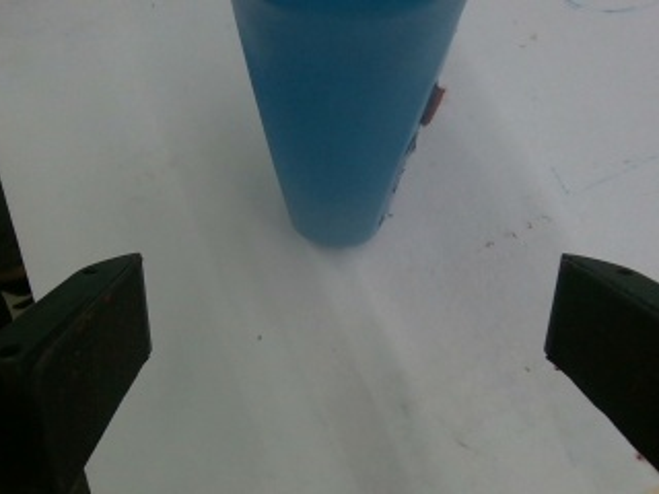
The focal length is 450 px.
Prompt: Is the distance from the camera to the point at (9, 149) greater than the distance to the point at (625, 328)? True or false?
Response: true

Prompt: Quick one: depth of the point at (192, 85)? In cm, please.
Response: 22.7

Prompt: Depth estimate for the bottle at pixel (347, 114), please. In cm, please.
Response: 9.3

